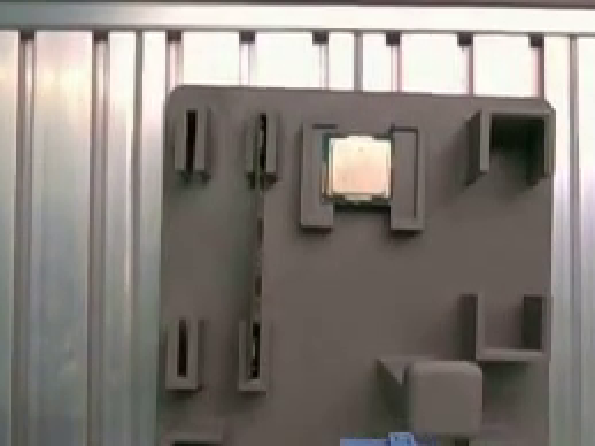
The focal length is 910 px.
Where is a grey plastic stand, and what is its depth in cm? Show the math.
Pixel: (354, 283)
Endpoints: (161, 292), (547, 298)
Apparent span = sqrt((547 - 161)**2 + (298 - 292)**2) = 386 px
Real span ~ 20.1 cm
Distance = focal length * real span / apparent span = 910 * 20.1 / 386 = 47.4 cm
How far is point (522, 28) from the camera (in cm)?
50.0
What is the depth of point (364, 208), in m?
0.481
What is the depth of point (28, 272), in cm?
48.2
